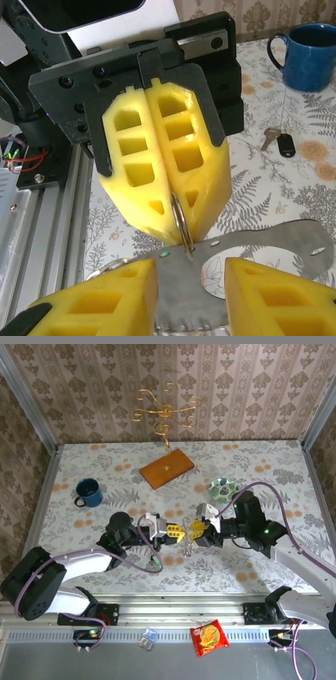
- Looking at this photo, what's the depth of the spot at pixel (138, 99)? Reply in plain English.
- Roughly 11.4 cm from the viewpoint.
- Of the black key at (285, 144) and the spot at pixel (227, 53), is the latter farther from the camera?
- no
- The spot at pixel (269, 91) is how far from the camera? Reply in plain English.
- Maybe 47.9 cm.
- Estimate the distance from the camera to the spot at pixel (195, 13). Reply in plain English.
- I'd estimate 63.3 cm.
